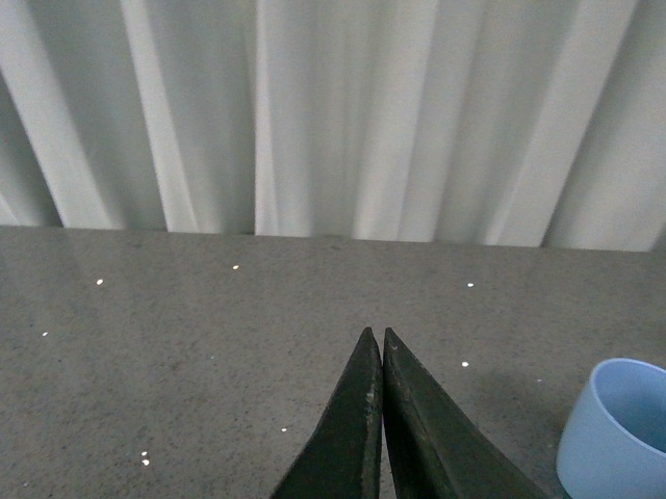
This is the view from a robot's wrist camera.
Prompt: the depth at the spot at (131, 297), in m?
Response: Somewhere near 0.492 m.

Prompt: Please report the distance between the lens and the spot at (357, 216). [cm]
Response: 61.2 cm or so.

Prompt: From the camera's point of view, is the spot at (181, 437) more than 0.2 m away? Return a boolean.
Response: True

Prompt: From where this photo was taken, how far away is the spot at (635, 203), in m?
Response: Somewhere near 0.577 m.

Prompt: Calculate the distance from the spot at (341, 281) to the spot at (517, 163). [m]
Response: Roughly 0.277 m.

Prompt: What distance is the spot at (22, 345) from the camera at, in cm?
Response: About 42.2 cm.

